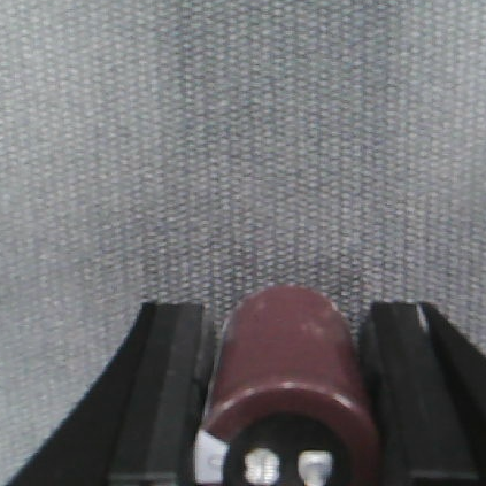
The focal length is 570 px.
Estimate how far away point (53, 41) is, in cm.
12.3
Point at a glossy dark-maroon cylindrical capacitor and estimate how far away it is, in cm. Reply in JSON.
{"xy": [287, 419], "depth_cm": 8.5}
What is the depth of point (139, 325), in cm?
9.9
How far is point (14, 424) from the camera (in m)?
0.140
